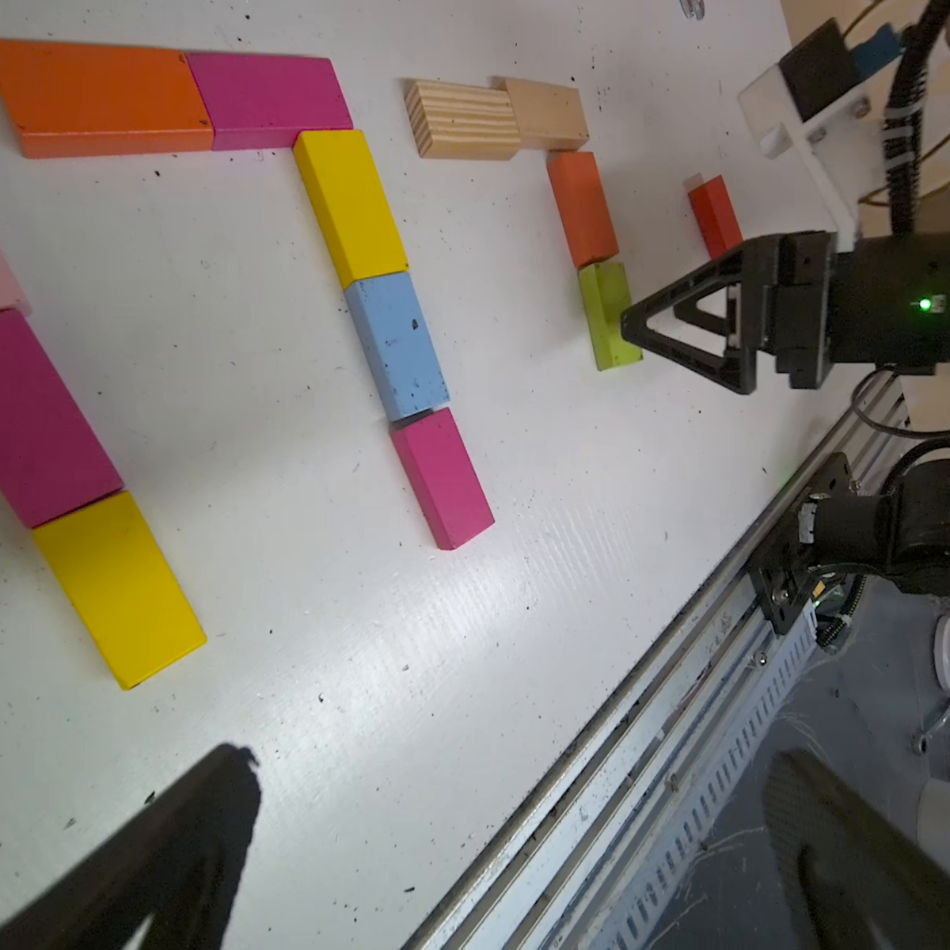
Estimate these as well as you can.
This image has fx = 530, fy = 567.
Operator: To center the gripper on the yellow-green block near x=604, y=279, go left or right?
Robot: right
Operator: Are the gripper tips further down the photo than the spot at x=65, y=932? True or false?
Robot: false
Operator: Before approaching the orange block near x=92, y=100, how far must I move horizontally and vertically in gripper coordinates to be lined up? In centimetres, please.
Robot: left by 14.6 cm, up by 11.3 cm
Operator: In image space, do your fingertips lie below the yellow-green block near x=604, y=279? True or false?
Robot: true
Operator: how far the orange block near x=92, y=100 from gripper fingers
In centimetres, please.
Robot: approximately 24.2 cm
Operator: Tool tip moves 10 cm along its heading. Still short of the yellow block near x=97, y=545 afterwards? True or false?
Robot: false
